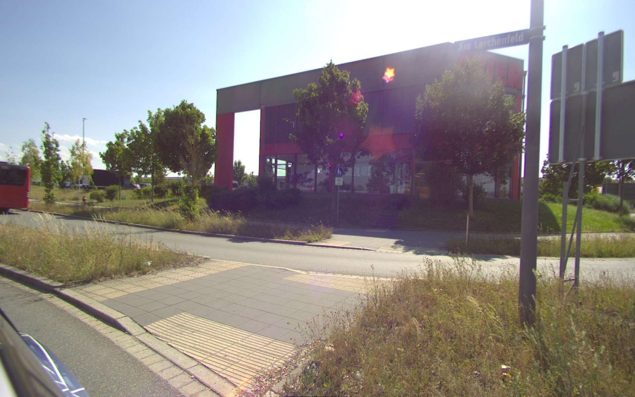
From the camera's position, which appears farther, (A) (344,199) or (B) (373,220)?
(A) (344,199)

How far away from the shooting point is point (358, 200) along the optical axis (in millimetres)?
24207

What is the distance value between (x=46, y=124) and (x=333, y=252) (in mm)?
25238

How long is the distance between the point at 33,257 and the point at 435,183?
19.4 m

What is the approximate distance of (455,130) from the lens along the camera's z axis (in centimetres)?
1507

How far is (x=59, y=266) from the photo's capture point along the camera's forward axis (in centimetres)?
586

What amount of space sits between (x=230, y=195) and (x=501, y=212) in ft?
55.1

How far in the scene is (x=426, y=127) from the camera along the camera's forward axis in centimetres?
1636

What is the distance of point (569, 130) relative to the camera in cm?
3985

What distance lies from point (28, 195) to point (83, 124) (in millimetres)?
35051

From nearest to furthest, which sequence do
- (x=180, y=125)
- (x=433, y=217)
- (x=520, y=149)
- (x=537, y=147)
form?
1. (x=537, y=147)
2. (x=520, y=149)
3. (x=433, y=217)
4. (x=180, y=125)

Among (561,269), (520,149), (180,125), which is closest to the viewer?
(561,269)

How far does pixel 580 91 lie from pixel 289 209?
18.8m

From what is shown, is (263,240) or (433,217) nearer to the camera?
(263,240)

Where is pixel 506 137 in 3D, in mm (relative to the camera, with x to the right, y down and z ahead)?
(8977, -2715, 15296)

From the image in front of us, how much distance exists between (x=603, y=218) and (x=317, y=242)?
18.2 m

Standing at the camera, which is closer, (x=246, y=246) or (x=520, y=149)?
(x=246, y=246)

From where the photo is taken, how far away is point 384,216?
58.8 feet

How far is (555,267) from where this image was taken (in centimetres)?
772

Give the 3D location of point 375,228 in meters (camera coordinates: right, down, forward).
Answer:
(3.18, 1.54, 16.78)

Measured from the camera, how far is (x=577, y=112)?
174 inches

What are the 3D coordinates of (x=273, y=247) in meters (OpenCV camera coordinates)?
(-1.29, 1.62, 10.90)

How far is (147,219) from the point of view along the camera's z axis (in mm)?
16892
